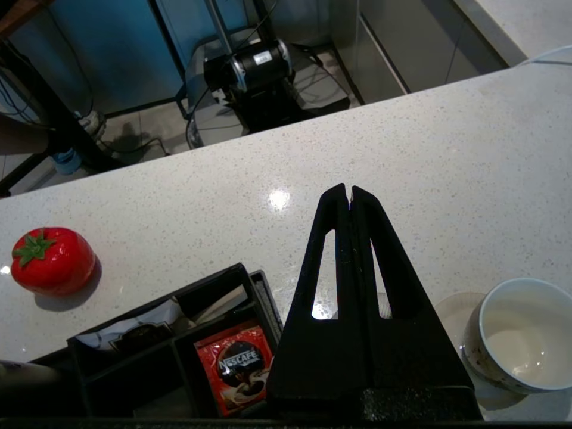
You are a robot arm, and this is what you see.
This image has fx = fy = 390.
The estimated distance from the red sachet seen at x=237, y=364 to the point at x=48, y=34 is 1.527m.
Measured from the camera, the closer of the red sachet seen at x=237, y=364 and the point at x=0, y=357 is the red sachet seen at x=237, y=364.
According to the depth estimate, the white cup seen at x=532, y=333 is 0.331m from the camera.
